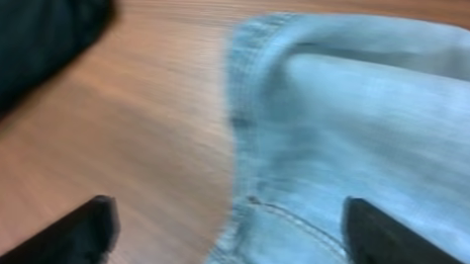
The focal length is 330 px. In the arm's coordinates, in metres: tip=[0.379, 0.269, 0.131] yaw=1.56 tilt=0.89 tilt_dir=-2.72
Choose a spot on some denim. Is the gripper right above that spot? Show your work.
Denim: at (395, 103)
Spot straight below the gripper: (328, 212)
Offset right in the image ≈ 0.048 m
Offset up in the image ≈ 0.064 m
Image right, in the arm's axes = (cos(yaw), sin(yaw)) = (cos(1.56), sin(1.56)) = (0.011, 1.000)
Image up, in the arm's axes = (-sin(yaw), cos(yaw)) = (-1.000, 0.011)
Move = offset right × image right + offset up × image up = 0.048 × (0.011, 1.000) + 0.064 × (-1.000, 0.011) = (-0.063, 0.049) m
Goal = tip + move = (0.379, 0.269) + (-0.063, 0.049) = (0.316, 0.318) m
Length of the move = √((-0.063)² + 0.049²) = 0.080 m
Lined up (within 0.02 m)? 0.080 ≥ 0.02, so no
